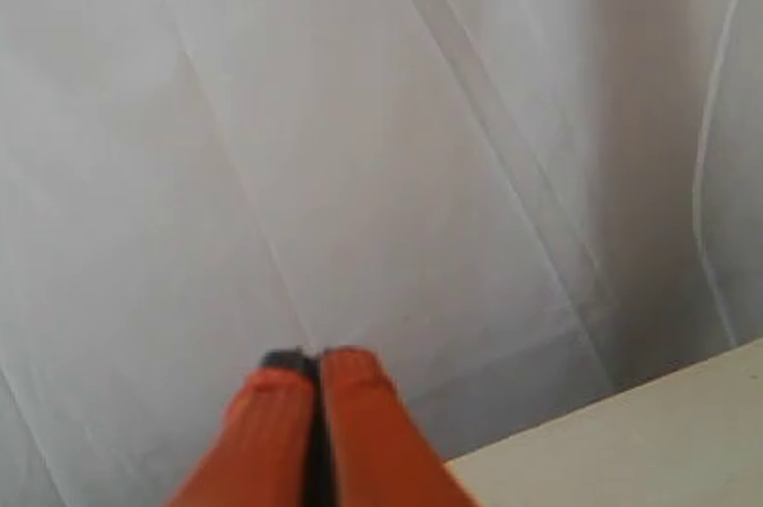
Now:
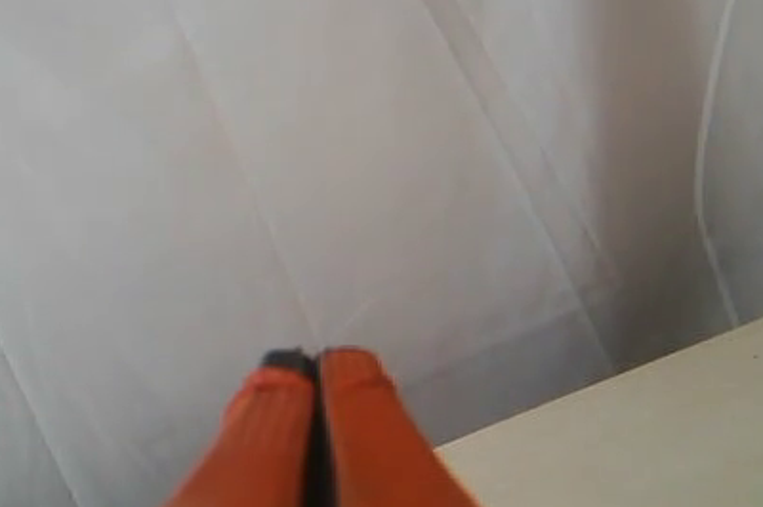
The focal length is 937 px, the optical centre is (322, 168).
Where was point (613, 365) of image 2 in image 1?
[613, 384]
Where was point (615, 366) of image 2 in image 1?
[615, 386]
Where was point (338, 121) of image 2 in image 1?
[338, 137]
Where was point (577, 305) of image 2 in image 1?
[575, 324]
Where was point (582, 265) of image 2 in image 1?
[581, 284]
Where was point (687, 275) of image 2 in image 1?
[686, 294]
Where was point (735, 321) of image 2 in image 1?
[733, 341]
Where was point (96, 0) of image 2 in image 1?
[97, 16]
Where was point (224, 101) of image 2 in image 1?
[224, 118]
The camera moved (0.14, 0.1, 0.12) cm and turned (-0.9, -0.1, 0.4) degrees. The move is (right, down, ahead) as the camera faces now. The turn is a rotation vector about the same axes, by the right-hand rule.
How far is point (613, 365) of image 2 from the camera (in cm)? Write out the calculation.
In image 1: (613, 384)
Lens distortion: small
With the camera's turn undone = (613, 384) rotated by (0.9, 0.1, -0.4) degrees = (615, 367)
Parallax in x = 615 - 613 = 2 px, too small to triangulate
Depth by eye ≈ 80.3 cm
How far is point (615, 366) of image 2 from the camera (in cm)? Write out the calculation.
In image 1: (615, 386)
Lens distortion: small
With the camera's turn undone = (615, 386) rotated by (0.9, 0.1, -0.4) degrees = (617, 369)
Parallax in y = 369 - 366 = 3 px, too small to triangulate
Depth by eye ≈ 80.3 cm
